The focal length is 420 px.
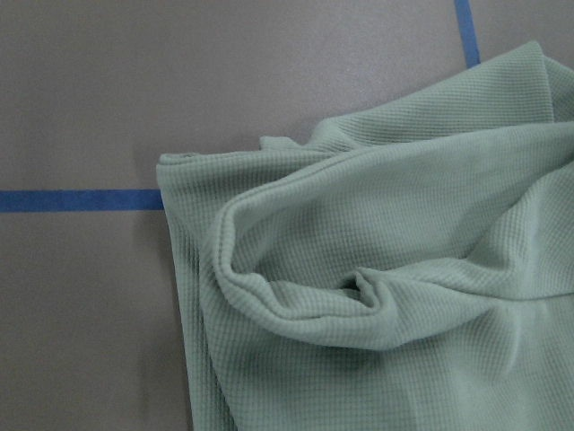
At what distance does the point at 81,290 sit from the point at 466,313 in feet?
0.54

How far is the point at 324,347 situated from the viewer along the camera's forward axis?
16.9 cm

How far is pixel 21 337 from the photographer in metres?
0.17

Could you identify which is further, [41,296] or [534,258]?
[534,258]

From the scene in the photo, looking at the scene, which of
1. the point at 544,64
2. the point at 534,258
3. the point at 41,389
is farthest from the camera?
the point at 544,64

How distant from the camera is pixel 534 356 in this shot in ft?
0.63

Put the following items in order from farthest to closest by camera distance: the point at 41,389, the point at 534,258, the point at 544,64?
the point at 544,64
the point at 534,258
the point at 41,389

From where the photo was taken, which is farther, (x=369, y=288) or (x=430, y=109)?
(x=430, y=109)

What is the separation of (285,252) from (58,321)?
97 mm

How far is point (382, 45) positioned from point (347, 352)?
0.16 metres

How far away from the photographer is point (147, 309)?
6.94 inches

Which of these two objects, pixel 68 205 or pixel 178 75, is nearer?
pixel 68 205

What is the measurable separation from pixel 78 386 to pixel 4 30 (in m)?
0.16

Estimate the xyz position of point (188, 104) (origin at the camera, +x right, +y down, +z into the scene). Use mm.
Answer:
(-47, -54, 198)

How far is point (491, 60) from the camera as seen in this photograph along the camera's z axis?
22.9 cm

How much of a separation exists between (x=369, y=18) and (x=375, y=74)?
0.114ft

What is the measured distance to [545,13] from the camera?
0.827 feet

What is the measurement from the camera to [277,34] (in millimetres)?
215

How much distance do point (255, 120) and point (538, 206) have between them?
147mm

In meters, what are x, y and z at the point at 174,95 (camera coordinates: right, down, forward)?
(-0.054, -0.058, 0.198)

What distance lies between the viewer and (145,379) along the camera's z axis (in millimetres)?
171

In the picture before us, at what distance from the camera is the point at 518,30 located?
9.62 inches

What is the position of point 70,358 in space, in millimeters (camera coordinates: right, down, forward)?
(-88, 57, 168)
